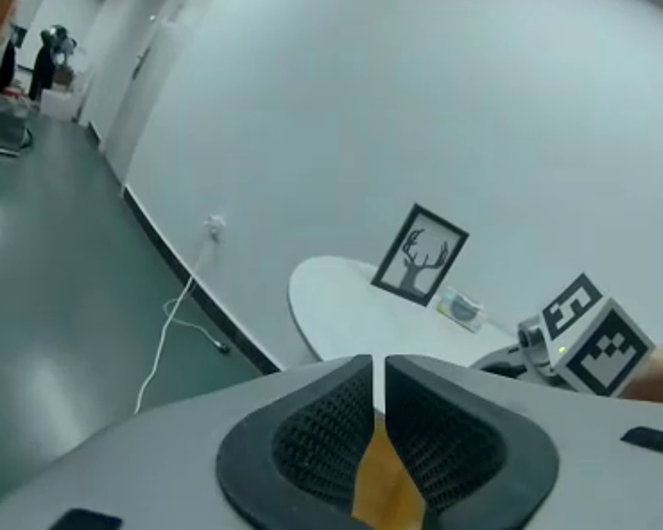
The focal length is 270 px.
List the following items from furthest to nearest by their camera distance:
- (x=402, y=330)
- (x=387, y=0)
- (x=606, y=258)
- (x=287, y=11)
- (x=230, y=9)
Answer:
(x=230, y=9)
(x=287, y=11)
(x=387, y=0)
(x=606, y=258)
(x=402, y=330)

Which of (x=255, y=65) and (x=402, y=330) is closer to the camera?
(x=402, y=330)

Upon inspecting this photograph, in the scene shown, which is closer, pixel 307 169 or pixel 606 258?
pixel 606 258

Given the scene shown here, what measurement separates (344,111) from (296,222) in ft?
1.572

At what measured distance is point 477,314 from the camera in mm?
590

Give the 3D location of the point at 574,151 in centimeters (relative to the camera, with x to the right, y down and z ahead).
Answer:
(73.3, -32.9, 57.9)

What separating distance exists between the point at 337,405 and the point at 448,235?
1.806 ft

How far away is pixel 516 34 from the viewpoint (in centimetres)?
60.1

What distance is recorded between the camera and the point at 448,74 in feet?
2.428

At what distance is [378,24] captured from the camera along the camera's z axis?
84.5 centimetres

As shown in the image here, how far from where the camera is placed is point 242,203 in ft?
3.977

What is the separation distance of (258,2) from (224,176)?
43.87 inches

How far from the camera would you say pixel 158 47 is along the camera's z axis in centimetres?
175.8

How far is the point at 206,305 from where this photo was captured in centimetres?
133.6

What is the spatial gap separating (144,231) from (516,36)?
2.249 meters

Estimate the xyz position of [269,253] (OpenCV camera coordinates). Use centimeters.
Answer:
(-26.0, -4.6, 114.5)

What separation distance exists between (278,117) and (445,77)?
72.7 centimetres

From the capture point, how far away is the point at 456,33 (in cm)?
70.5

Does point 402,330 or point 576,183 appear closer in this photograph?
point 402,330

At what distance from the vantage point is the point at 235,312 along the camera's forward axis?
1263 mm

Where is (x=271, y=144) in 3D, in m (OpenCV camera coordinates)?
(-0.276, -0.525, 1.120)

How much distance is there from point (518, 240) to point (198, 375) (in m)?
1.234

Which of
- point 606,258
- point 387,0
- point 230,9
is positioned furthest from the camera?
point 230,9
